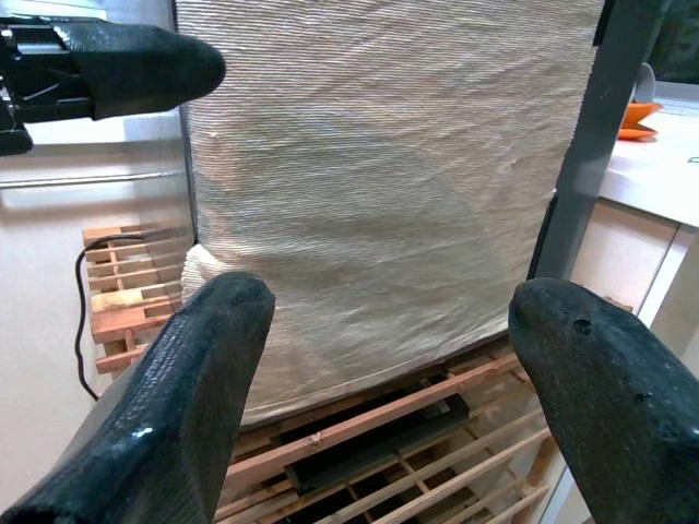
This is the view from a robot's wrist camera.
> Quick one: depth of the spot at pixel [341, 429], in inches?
14.2in.
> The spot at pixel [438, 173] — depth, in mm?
315mm.
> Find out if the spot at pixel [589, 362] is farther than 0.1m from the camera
No.
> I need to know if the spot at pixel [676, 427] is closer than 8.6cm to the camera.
Yes.
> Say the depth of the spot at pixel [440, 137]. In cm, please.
30.2cm.
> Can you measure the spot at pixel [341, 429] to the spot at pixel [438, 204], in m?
0.199m.
